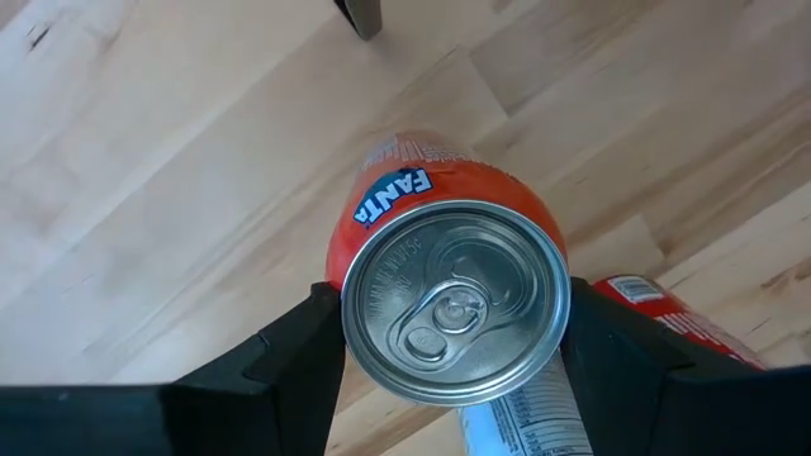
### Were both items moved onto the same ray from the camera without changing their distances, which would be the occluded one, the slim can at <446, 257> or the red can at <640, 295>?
The red can

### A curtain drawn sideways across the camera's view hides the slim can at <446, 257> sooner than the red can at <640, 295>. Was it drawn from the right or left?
Left

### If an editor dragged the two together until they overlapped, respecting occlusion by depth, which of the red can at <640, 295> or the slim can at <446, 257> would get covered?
The red can

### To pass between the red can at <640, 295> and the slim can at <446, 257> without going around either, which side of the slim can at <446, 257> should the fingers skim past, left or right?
Right

